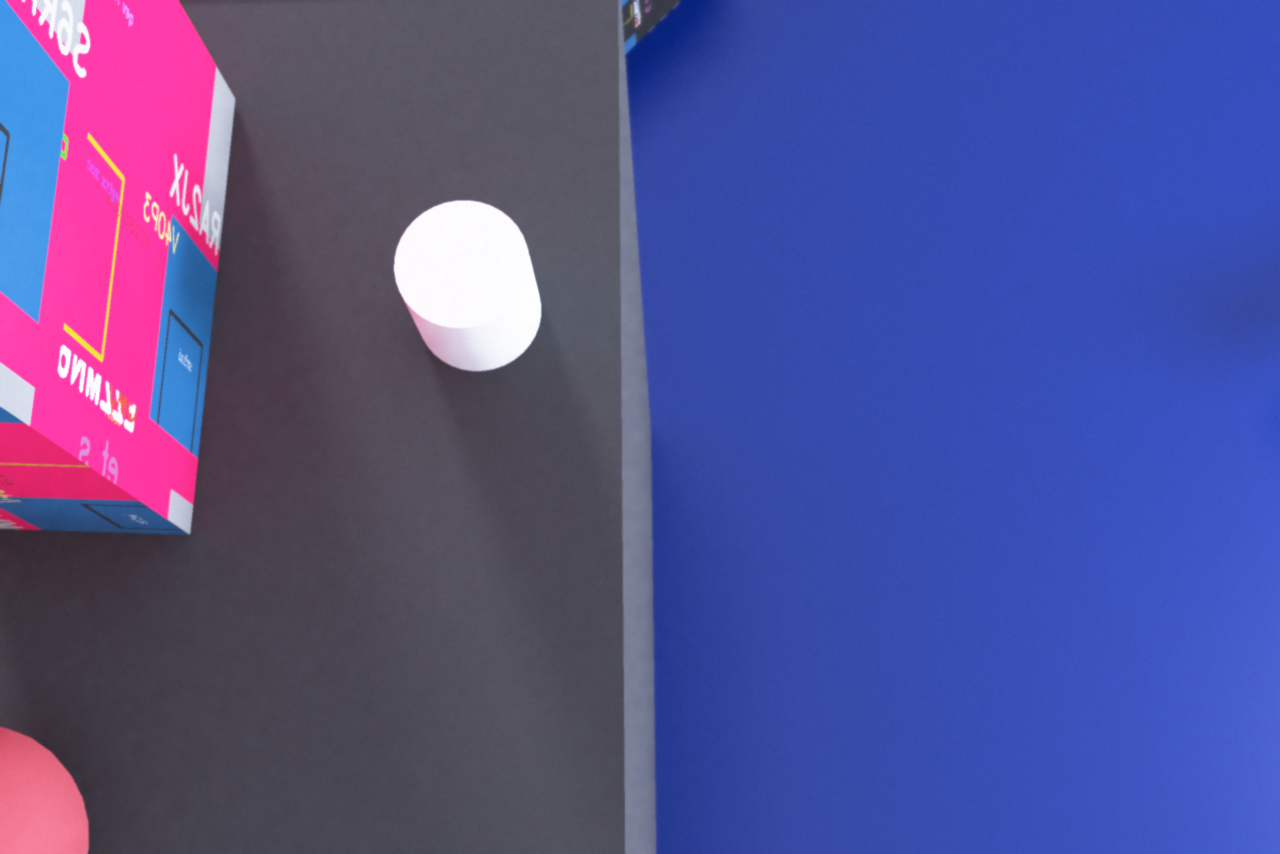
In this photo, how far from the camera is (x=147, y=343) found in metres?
0.287

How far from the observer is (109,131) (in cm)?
26.5

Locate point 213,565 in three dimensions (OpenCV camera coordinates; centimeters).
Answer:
(-7.9, 2.6, 31.3)

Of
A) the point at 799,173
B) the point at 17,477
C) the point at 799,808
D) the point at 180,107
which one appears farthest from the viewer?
the point at 799,173

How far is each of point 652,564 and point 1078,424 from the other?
7.46 inches

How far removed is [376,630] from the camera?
1.016 ft

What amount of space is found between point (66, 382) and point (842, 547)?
1.606 ft

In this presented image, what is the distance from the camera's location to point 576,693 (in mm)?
306

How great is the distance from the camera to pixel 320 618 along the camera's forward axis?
1.019ft

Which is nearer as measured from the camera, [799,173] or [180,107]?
[180,107]

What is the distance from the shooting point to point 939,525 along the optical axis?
0.708m

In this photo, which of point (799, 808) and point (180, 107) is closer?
point (180, 107)

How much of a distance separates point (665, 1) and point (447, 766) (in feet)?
1.704

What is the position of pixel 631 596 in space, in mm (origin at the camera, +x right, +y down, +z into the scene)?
(-2, 37, 368)

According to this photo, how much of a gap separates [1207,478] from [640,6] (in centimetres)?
31.4

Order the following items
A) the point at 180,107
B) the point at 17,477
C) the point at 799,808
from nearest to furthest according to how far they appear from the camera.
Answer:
the point at 17,477
the point at 180,107
the point at 799,808

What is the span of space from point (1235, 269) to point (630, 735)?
48.6 cm

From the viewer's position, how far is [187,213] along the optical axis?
30.7 cm

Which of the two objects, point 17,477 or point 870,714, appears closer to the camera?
point 17,477

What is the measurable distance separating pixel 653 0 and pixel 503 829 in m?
0.514

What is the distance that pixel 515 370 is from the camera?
322 millimetres

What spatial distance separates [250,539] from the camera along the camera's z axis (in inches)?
12.38

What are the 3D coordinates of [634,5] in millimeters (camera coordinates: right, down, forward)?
(-2, -182, 732)
